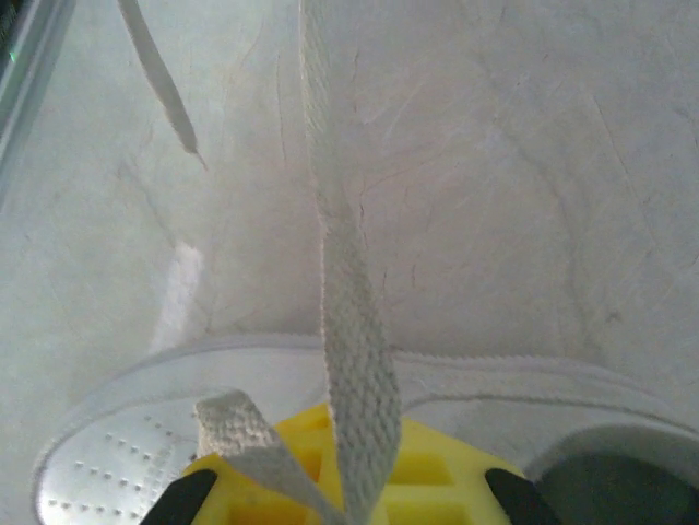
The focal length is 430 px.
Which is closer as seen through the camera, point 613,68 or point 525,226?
point 525,226

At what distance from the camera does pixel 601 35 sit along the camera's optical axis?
11.04 inches

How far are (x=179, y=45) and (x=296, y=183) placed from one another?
0.137 m

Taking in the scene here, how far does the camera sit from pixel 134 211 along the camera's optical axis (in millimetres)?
266

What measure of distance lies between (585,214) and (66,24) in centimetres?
37.6

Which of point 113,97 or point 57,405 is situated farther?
point 113,97

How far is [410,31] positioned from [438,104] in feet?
0.197

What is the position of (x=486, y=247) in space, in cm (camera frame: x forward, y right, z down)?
(24.8, 8.2, -0.9)

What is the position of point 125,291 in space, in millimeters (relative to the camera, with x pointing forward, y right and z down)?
(253, -130, 16)

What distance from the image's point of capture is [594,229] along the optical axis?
0.247m

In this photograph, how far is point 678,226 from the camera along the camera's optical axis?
0.245 meters

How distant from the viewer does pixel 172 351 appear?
24.1 centimetres

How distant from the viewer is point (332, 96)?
279 millimetres

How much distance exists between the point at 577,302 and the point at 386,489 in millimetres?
216

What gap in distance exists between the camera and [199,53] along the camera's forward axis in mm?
294

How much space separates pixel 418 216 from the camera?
0.255 metres

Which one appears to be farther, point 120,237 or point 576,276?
point 120,237
